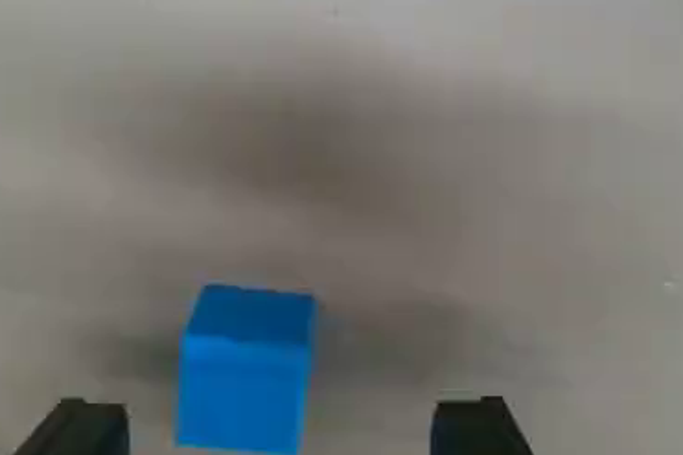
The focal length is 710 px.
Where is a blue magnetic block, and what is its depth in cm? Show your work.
Location: (247, 365)
Edges: (235, 452), (253, 289)
Span in the image = √((253 - 235)² + (452 - 289)²) = 164 px
Real span ≈ 4.6 cm
Distance from the camera = focal length × real span / span in the image = 710 × 4.6 / 164 = 19.9 cm
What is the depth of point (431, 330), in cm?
22.2
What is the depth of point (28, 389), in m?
0.227
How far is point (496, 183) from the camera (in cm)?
21.0
